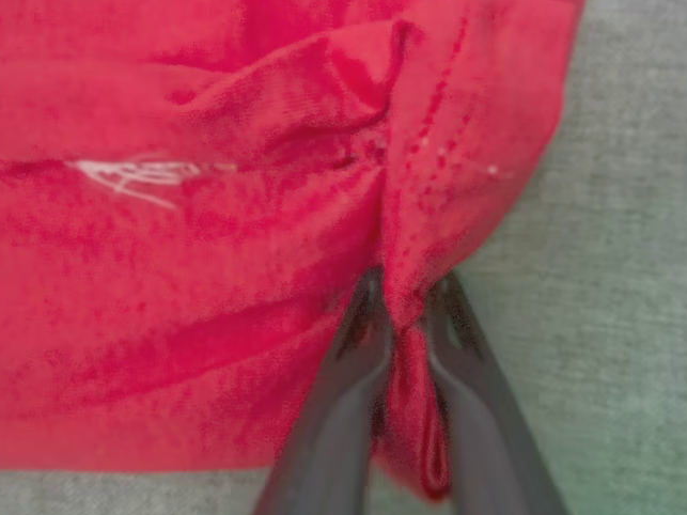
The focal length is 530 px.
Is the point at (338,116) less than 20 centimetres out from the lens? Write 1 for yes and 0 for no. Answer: 1
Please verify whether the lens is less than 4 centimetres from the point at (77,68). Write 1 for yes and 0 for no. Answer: 0
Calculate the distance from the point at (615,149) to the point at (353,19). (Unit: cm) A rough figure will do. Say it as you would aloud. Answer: five centimetres
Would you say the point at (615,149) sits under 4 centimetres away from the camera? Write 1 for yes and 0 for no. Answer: 0
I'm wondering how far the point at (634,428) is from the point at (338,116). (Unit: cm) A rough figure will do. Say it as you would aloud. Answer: seven centimetres
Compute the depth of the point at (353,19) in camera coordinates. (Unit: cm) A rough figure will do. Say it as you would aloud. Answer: nine centimetres
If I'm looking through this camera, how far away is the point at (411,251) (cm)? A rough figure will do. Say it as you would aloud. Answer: eight centimetres
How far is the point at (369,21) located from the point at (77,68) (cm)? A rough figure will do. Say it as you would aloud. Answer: five centimetres
